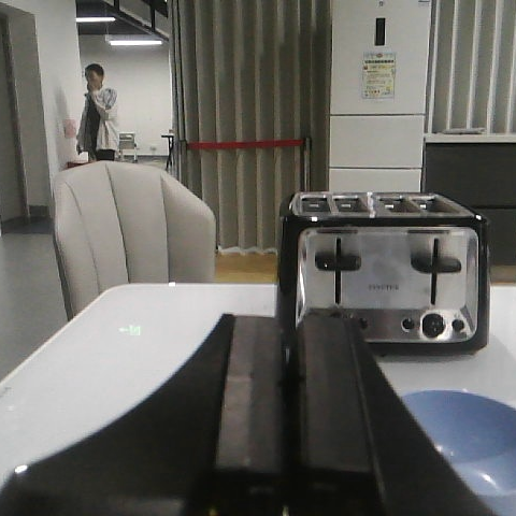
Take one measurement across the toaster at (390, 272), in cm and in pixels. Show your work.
Real span ≈ 24.8 cm
Edges: (278, 271), (488, 274)
Span in pixels = √((488 − 278)² + (274 − 271)²) = 210 px
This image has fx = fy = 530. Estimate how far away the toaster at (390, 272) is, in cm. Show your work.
Depth = focal length × real span / span in pixels = 530 × 24.8 / 210 = 62.6 cm
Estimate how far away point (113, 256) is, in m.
1.55
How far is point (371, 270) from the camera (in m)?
0.63
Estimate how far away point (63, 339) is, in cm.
70.8
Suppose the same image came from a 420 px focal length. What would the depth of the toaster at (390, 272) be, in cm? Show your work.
Depth = focal length × real span / span in pixels = 420 × 24.8 / 210 = 49.6 cm
